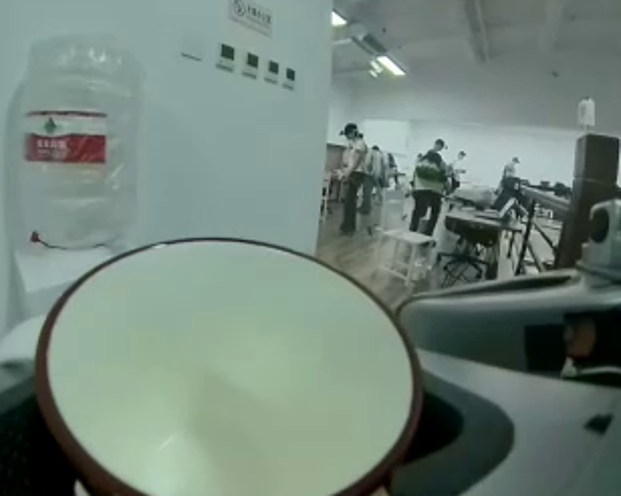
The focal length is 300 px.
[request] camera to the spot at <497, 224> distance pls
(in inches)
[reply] 124.0 inches
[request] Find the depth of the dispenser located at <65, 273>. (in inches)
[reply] 18.2 inches
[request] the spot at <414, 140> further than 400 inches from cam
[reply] no
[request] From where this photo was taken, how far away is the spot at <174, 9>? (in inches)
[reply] 26.8 inches
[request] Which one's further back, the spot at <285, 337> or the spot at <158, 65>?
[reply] the spot at <158, 65>
